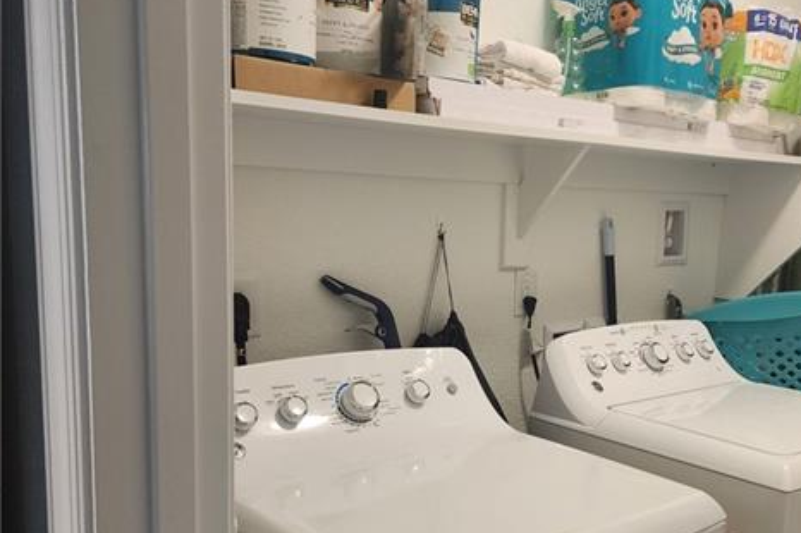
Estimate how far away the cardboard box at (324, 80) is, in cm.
135.8
